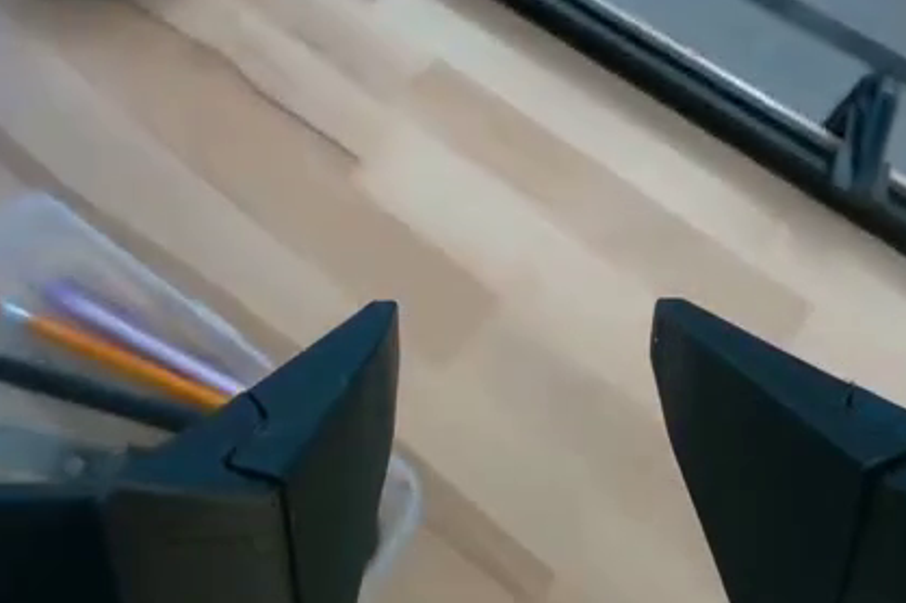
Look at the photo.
> If the arm on the image's right takes whichever of the two is further right, which does it take, the black frame rail located at <822, 157> or the orange pencil located at <48, 328>?
The black frame rail
> An arm moving in from the image's right side grabs the first object it reaches horizontally. Which is it, the orange pencil located at <48, 328> or the black frame rail located at <822, 157>?
The black frame rail
